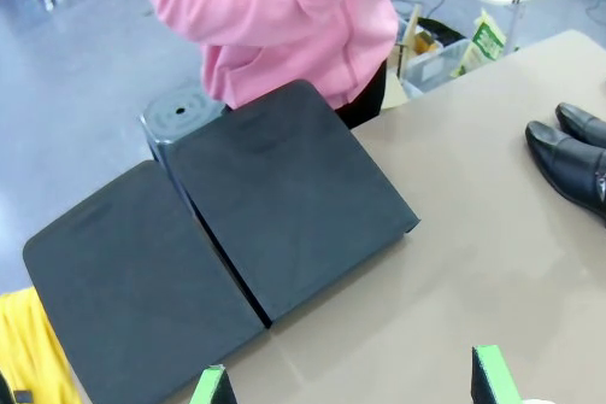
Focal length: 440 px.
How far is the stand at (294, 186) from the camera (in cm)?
54.5
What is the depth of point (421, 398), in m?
0.483
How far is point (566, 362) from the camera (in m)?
0.498
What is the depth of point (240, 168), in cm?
50.9
